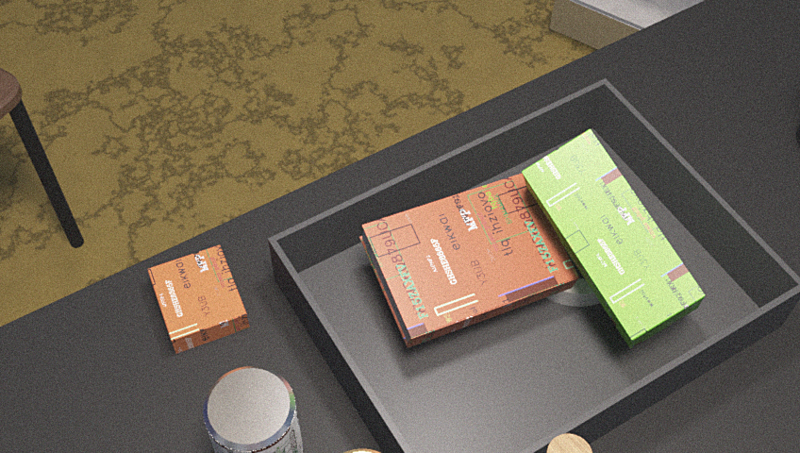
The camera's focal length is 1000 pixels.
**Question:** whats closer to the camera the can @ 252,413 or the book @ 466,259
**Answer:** the can

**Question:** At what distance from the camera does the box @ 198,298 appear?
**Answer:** 0.951 metres

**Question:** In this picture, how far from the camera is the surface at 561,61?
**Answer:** 2.332 metres

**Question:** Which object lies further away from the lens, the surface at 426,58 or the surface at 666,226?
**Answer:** the surface at 426,58

